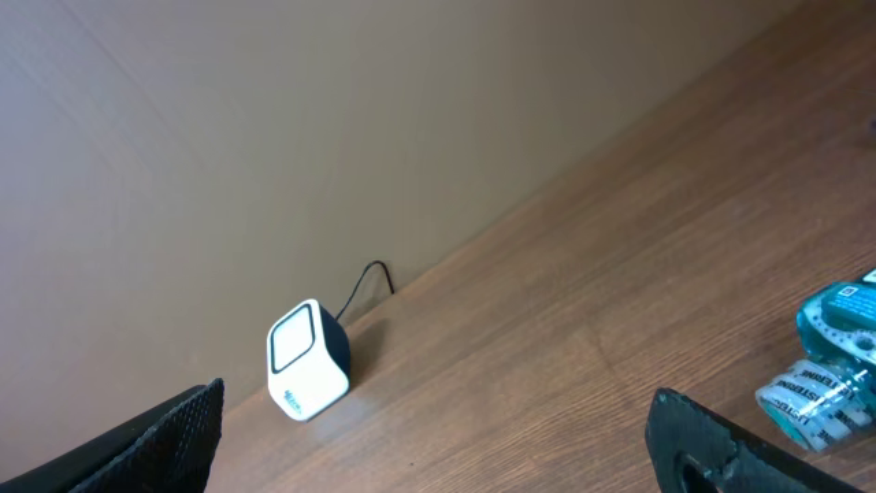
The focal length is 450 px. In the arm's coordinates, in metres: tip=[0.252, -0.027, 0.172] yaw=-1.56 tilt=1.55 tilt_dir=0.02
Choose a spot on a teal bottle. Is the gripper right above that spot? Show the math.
Teal bottle: pixel (816, 399)
Where the gripper would land: below the picture
Error right in the picture: about 0.090 m
Error up in the picture: about 0.069 m
Picture right, in the arm's axes = (cos(yaw), sin(yaw)) = (cos(-1.56), sin(-1.56)) = (0.011, -1.000)
Picture up, in the arm's axes = (-sin(yaw), cos(yaw)) = (1.000, 0.011)
Move = error right * picture right + error up * picture up = 0.090 * (0.011, -1.000) + 0.069 * (1.000, 0.011) = (0.070, -0.089) m
New position = tip + move = (0.252, -0.027) + (0.070, -0.089) = (0.322, -0.116) m
Length of the move = sqrt(0.070^2 + (-0.089)^2) = 0.113 m
Lined up (within 0.02 m)? 0.113 >= 0.02, so no
